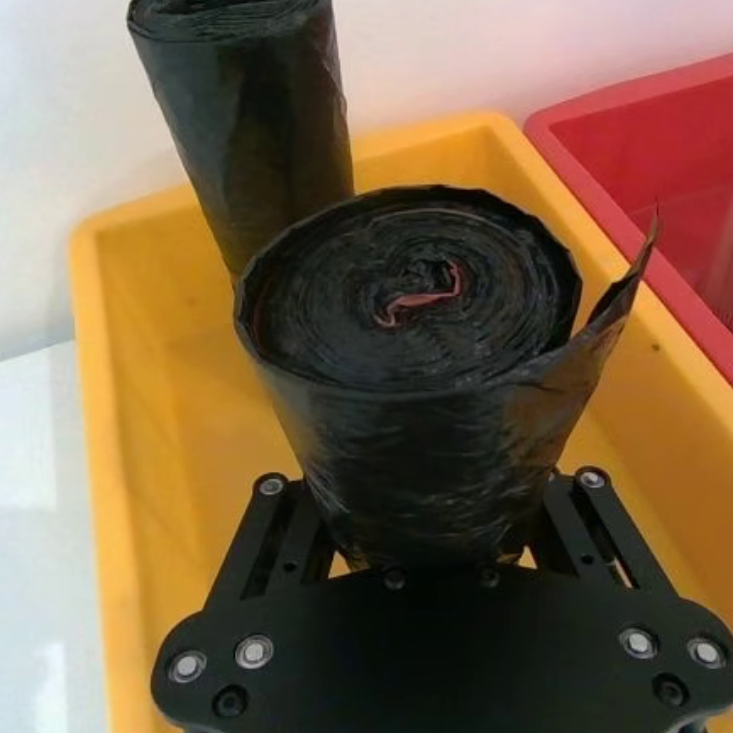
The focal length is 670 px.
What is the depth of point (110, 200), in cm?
26.9
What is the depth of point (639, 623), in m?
0.11
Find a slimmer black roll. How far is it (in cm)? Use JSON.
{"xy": [232, 33], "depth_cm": 14.5}
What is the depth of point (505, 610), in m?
0.11
